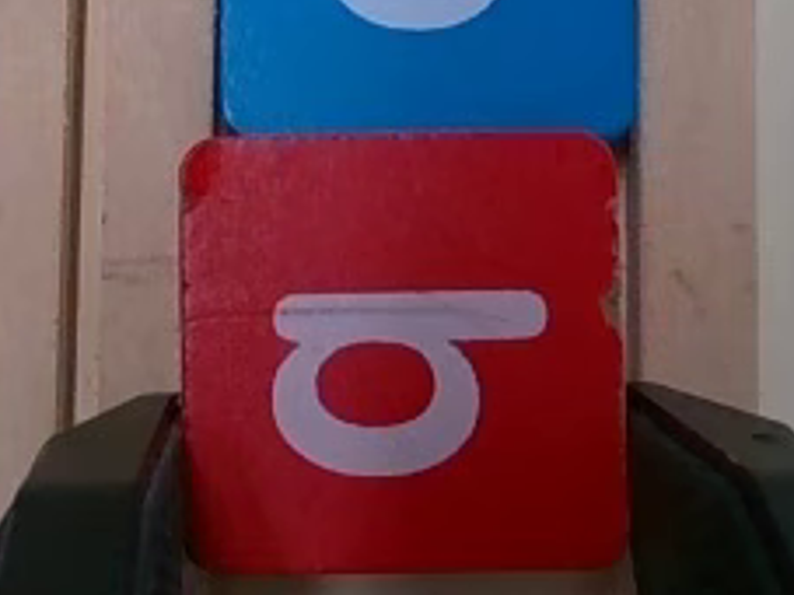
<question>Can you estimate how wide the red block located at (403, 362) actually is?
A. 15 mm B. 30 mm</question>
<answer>B</answer>
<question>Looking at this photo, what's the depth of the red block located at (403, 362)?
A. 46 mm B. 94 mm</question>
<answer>B</answer>
